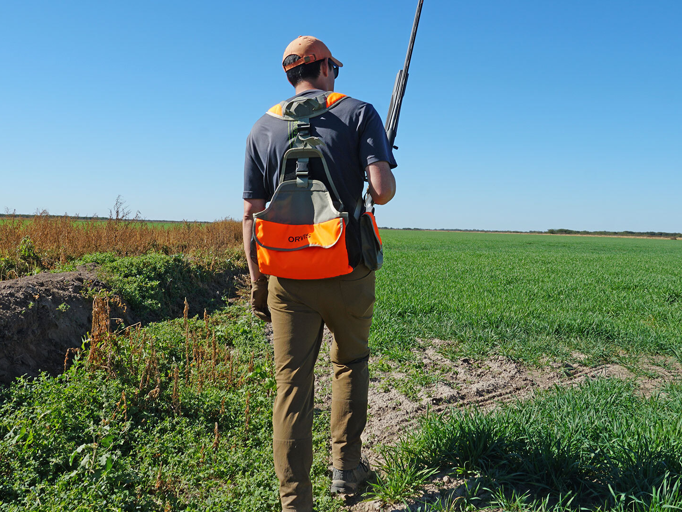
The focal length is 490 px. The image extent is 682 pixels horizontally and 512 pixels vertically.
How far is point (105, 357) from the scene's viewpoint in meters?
4.65

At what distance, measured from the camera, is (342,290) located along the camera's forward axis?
2.53 metres

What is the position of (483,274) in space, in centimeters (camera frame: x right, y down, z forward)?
(388, 49, 1345)

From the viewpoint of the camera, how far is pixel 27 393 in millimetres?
4126

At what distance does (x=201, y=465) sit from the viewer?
3263 mm

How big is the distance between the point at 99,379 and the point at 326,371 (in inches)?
87.0

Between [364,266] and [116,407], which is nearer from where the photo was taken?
[364,266]

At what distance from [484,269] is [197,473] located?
1294cm

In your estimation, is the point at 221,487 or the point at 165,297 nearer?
the point at 221,487

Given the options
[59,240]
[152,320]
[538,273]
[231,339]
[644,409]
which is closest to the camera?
[644,409]

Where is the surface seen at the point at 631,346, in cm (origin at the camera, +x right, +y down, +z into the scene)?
(368, 115, 630)

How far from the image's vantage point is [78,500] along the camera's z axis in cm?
283

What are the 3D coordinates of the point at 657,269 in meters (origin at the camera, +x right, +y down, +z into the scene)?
(10.88, 0.45, 17.05)

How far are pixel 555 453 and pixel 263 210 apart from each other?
7.19 feet

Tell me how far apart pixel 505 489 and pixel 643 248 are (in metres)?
51.1

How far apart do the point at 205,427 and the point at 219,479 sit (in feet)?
2.30

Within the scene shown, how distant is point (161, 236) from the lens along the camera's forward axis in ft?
46.7

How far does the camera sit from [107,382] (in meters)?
4.26

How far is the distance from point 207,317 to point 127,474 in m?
4.60

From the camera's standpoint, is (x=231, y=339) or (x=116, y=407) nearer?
(x=116, y=407)

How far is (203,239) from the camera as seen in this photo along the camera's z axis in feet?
50.9

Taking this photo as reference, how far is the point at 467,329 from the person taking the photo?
266 inches

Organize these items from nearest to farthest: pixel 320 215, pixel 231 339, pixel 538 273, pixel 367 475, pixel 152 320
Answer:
pixel 320 215 → pixel 367 475 → pixel 231 339 → pixel 152 320 → pixel 538 273
